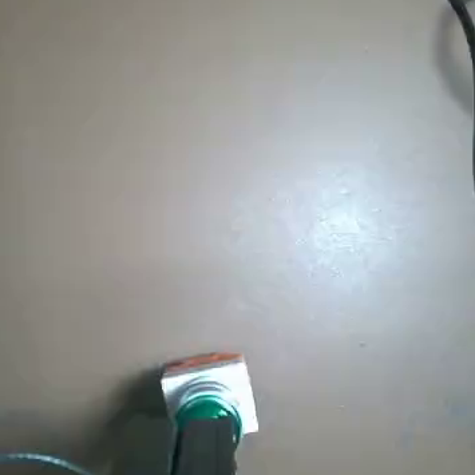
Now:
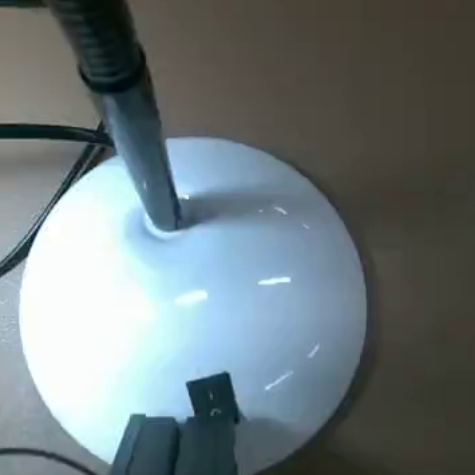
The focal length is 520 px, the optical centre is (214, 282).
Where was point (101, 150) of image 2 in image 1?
out of view
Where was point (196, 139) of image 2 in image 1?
out of view
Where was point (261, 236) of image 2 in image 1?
out of view
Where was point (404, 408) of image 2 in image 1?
out of view
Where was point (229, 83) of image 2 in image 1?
out of view
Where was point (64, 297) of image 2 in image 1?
out of view
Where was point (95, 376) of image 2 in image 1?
out of view
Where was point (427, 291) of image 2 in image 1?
out of view
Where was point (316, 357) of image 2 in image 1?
out of view
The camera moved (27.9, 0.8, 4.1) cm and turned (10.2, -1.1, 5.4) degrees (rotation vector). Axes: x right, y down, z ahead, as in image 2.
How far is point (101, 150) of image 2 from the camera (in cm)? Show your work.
Match in image 1: out of view, so can't triangulate
Depth by eye ~ 22.2 cm
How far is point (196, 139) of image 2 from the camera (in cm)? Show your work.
Match in image 1: out of view, so can't triangulate
Depth by eye ~ 21.4 cm
